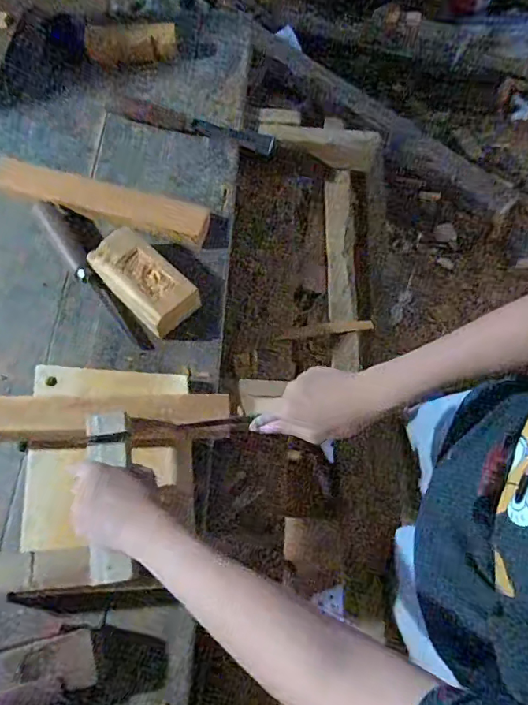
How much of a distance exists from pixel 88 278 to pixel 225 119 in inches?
13.93

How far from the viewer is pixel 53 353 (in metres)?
0.609

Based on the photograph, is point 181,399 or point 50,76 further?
point 50,76

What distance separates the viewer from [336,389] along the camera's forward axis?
43.6cm

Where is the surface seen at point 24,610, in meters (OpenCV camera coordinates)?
(-0.247, 0.267, 0.499)

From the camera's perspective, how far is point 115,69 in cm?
80.6

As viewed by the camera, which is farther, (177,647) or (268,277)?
(268,277)

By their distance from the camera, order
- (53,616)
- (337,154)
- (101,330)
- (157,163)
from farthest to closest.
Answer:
(337,154)
(157,163)
(101,330)
(53,616)

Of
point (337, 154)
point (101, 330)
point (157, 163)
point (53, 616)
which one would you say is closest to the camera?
point (53, 616)

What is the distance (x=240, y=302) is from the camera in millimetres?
727

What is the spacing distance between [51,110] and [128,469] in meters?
0.627

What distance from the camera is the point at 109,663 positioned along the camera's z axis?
47.5cm

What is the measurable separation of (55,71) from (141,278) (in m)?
0.442

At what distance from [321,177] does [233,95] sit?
0.655 feet

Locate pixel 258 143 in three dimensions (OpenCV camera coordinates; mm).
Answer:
(-10, -337, 778)

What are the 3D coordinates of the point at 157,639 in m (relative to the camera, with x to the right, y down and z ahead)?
(-0.111, 0.299, 0.502)

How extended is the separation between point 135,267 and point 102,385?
0.162m

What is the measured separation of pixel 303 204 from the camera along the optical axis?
0.801 metres

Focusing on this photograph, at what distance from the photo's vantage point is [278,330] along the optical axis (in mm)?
725

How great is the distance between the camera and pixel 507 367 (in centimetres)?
39.2

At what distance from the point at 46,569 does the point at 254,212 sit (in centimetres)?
56.7

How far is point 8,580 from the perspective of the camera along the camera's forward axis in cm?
46.2
